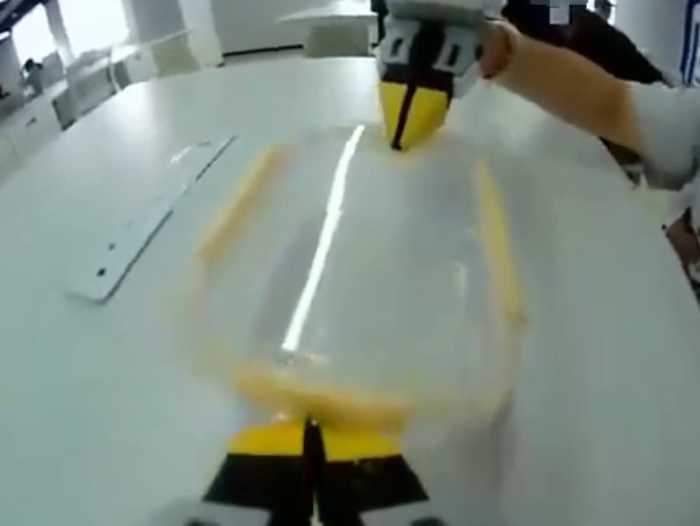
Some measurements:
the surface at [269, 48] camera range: 399.5 cm.
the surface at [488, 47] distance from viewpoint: 26.0 cm.
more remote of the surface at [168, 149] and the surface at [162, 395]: The surface at [168, 149].
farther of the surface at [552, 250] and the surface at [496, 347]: The surface at [552, 250].
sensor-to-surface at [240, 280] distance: 24.4 cm.
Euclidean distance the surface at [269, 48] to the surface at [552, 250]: 497.6 cm.
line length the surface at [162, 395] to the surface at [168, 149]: 37.3 cm.
